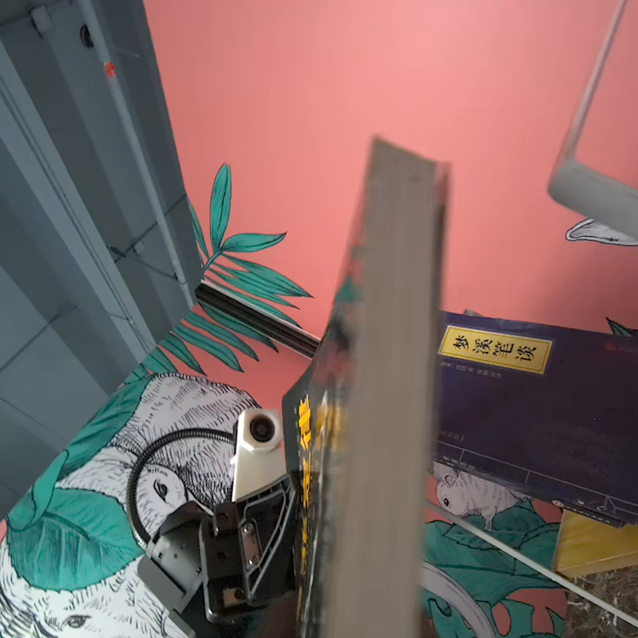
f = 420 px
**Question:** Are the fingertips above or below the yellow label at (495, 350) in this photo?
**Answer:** Below.

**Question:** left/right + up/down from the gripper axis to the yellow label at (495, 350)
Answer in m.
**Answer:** Right 0.130 metres, down 0.057 metres.

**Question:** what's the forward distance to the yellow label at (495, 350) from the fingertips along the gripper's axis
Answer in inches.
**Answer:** Approximately 10.4 inches.

